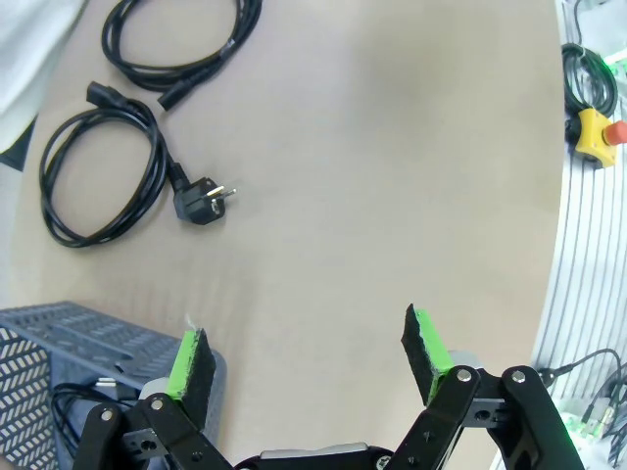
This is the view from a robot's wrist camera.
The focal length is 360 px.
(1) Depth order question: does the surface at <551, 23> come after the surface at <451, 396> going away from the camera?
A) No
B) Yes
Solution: B
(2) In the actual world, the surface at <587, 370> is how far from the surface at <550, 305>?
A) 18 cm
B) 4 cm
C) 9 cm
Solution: A
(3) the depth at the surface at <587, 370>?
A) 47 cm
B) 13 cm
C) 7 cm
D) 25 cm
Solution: A
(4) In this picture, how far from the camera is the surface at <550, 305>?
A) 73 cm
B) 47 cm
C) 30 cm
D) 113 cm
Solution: B
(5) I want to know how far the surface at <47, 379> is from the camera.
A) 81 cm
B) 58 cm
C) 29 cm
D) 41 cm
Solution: C
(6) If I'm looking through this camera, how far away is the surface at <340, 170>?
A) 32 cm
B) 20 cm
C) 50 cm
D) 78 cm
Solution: A
